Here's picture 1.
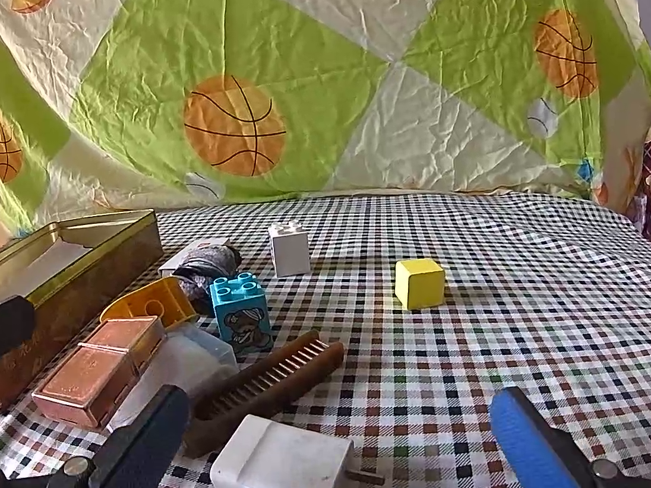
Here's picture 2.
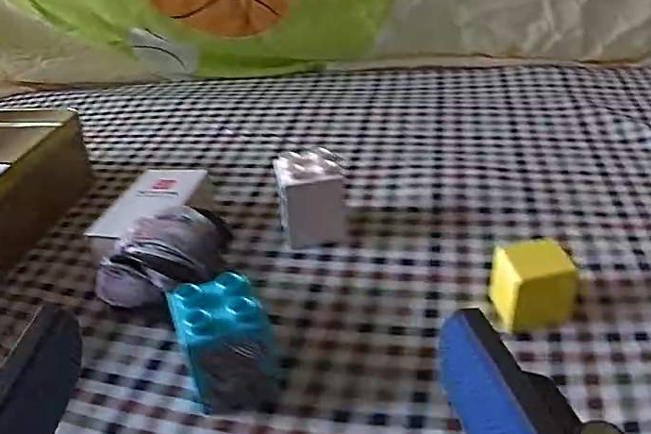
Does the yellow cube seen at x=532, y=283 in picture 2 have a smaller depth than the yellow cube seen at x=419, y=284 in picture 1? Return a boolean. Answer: True
